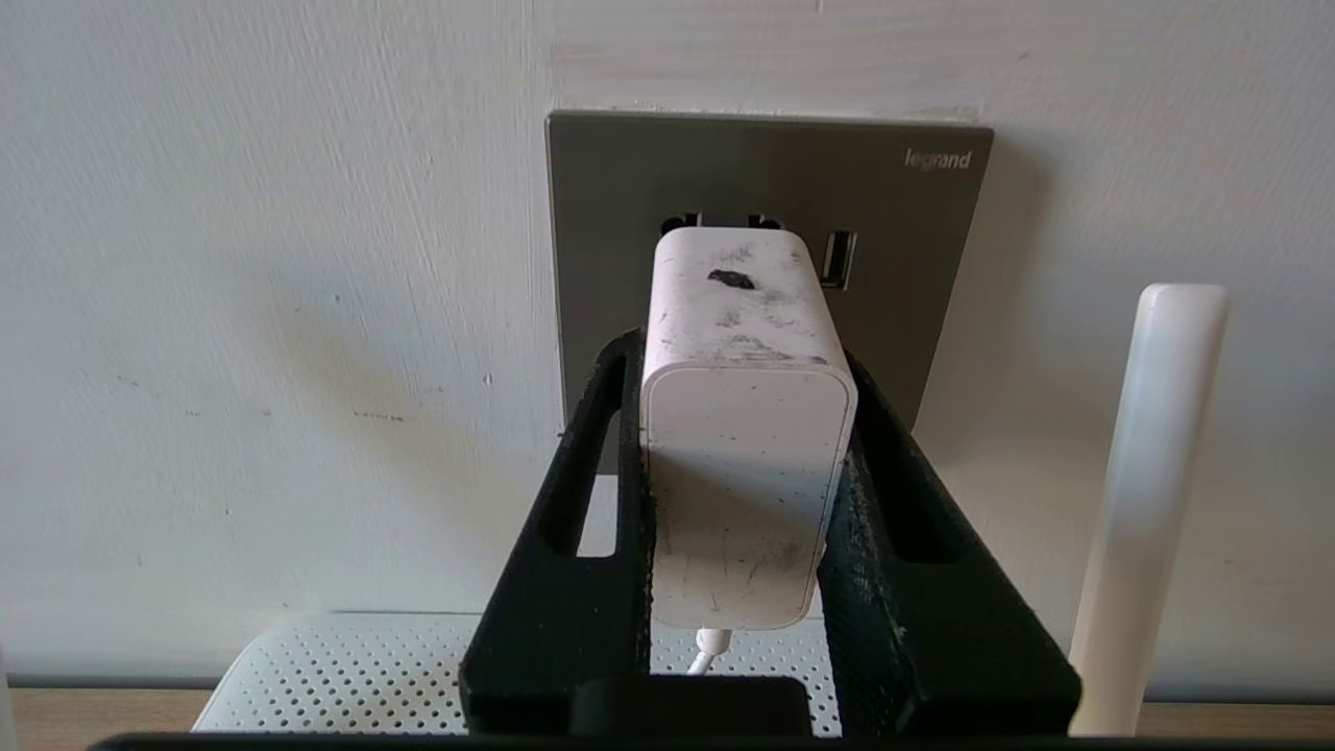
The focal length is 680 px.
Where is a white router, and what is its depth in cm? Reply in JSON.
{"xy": [335, 669], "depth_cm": 19.8}
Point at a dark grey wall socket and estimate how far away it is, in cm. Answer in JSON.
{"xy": [897, 241], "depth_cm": 14.5}
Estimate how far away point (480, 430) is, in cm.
18.0
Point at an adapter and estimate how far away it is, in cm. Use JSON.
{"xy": [747, 449], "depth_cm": 9.7}
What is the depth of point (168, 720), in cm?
22.2
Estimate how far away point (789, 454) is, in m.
0.097
